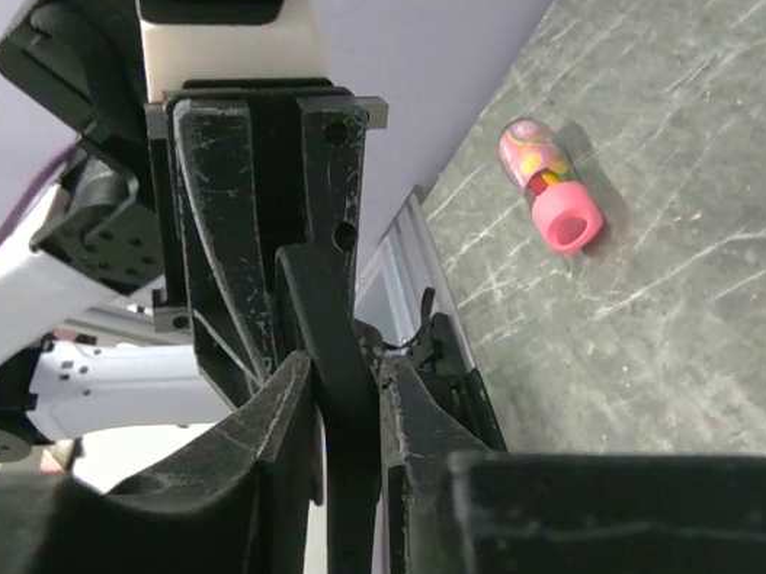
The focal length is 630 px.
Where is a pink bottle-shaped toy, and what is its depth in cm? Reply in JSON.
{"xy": [535, 159], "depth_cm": 47.5}
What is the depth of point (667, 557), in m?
0.03
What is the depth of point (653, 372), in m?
0.37
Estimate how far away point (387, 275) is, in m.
0.74
